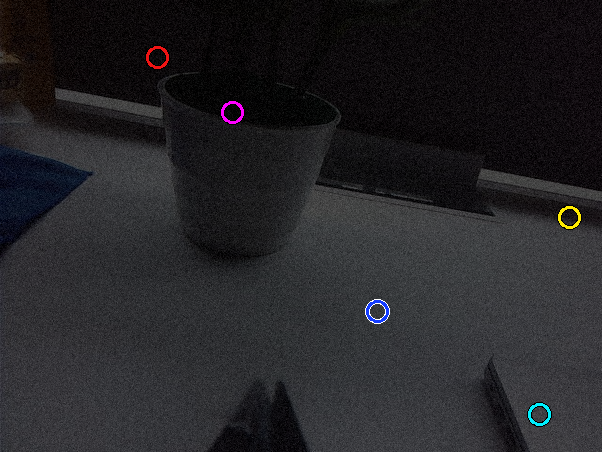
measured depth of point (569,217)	0.643 m
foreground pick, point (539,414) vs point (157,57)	point (539,414)
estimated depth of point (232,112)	0.386 m
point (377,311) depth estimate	0.361 m
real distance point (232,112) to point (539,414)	0.329 m
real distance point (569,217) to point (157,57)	0.654 m
